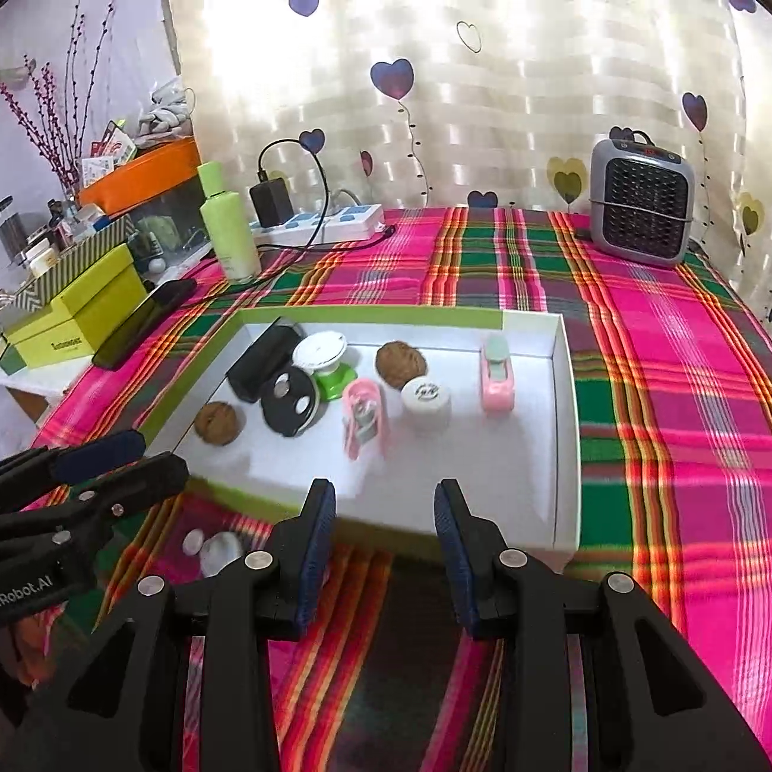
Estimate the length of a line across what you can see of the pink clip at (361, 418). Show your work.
Actual span ≈ 2.2 cm
Edge pixels: (344, 419), (385, 417)
Span in the image = sqrt((385 - 344)^2 + (419 - 417)^2) = 41 px
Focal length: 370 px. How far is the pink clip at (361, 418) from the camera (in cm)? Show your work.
Depth = focal length * actual span / span in the image = 370 * 2.2 / 41 = 19.9 cm
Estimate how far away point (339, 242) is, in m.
0.43
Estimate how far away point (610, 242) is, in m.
0.30
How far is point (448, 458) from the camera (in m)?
0.19
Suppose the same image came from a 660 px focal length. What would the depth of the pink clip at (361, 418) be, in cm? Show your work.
Depth = focal length * actual span / span in the image = 660 * 2.2 / 41 = 35.4 cm
